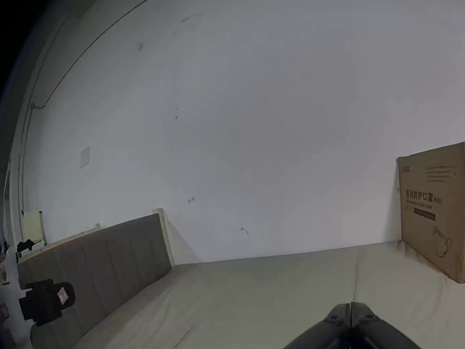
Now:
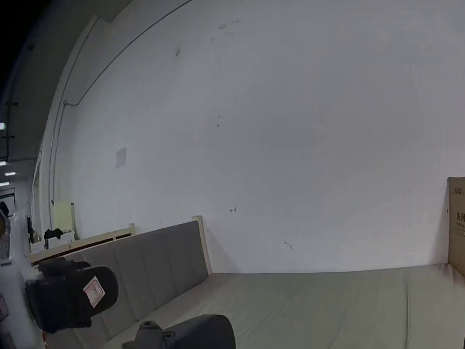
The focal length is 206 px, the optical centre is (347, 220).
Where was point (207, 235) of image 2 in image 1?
[168, 227]
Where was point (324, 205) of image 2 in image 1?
[276, 189]
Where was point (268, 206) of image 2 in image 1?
[224, 194]
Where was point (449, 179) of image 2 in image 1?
[398, 159]
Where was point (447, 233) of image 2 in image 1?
[398, 211]
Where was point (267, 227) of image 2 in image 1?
[224, 214]
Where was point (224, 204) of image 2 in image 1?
[183, 195]
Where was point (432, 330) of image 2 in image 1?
[380, 299]
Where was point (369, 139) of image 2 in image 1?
[318, 123]
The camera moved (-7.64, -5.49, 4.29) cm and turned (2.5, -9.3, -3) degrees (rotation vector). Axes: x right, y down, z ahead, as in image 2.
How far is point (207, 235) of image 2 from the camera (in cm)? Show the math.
In image 1: (168, 227)
Lens distortion: too large to triangulate
Depth by eye: about 113.3 cm
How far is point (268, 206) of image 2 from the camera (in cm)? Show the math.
In image 1: (224, 194)
Lens distortion: too large to triangulate
Depth by eye: about 110.3 cm
